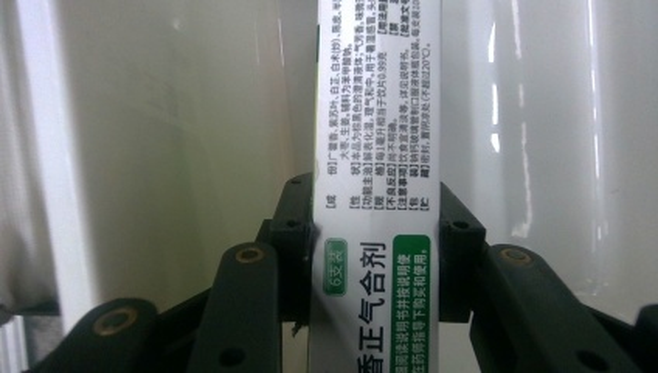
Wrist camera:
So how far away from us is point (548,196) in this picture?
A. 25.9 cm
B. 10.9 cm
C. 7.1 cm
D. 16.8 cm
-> D
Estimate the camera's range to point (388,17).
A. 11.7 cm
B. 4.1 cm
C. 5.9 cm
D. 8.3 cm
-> D
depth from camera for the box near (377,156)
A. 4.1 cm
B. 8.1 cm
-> B
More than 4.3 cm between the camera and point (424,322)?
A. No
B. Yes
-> B
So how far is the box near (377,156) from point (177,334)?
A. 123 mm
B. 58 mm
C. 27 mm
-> B
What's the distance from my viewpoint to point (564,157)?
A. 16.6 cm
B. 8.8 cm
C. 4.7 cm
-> A
